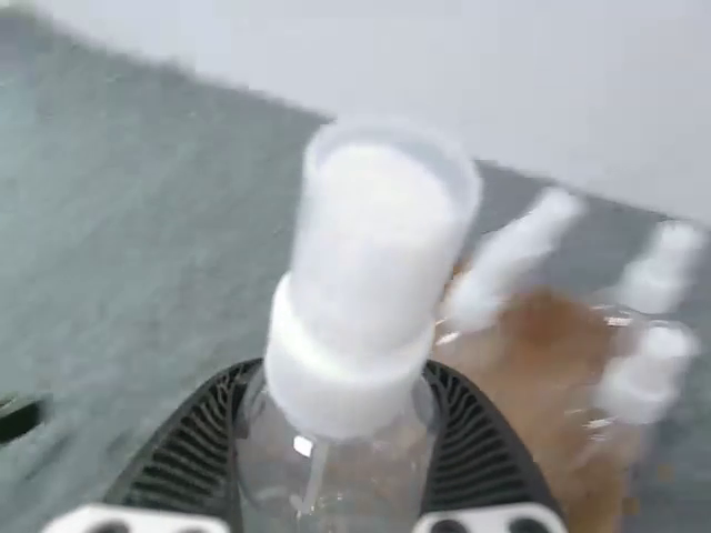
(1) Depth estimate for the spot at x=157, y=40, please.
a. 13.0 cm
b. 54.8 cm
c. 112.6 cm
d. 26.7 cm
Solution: b. 54.8 cm
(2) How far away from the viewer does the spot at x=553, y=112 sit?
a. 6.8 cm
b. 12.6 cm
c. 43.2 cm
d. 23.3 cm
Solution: c. 43.2 cm
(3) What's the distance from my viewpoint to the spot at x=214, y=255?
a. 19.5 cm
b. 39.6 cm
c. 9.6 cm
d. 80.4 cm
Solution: b. 39.6 cm
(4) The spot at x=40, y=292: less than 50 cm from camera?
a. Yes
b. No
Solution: a. Yes
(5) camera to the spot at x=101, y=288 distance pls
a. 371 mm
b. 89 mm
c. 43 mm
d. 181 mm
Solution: a. 371 mm
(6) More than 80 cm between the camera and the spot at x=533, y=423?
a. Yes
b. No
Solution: b. No
